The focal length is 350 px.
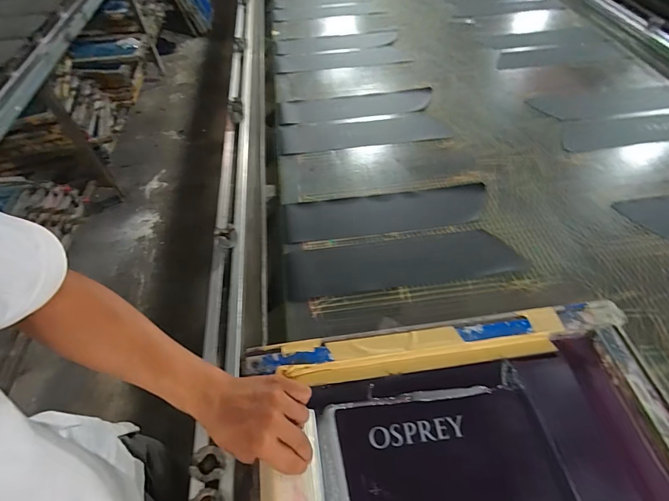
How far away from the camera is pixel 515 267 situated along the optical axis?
0.621 meters

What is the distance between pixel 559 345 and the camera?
534mm

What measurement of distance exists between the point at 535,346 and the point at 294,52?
3.784 ft

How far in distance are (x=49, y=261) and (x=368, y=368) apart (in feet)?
1.327

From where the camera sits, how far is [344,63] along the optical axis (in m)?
1.110

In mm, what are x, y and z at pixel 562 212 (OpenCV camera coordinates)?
(459, -77, 704)

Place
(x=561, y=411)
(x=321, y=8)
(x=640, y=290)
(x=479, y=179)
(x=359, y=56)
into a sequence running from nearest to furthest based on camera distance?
(x=561, y=411), (x=640, y=290), (x=479, y=179), (x=359, y=56), (x=321, y=8)

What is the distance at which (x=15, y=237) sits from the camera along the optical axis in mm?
282

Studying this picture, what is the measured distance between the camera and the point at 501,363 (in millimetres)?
519

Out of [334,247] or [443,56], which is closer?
[334,247]

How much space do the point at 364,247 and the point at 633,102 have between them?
0.884 metres

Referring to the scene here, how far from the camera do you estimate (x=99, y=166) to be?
171.9cm

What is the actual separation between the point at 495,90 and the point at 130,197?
180.6 centimetres

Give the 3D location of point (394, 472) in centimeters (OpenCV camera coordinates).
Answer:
(7.7, 28.3, 44.5)

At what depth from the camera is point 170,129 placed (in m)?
2.326

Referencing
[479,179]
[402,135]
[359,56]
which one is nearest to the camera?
[479,179]

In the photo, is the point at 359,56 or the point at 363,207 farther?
the point at 359,56

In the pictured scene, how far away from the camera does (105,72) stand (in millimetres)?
2008

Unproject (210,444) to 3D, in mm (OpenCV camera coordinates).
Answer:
(-153, 240, 432)

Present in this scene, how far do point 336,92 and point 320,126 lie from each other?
0.167 meters

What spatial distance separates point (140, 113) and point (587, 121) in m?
2.613

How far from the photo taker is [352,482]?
43.9 centimetres

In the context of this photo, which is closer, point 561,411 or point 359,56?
point 561,411
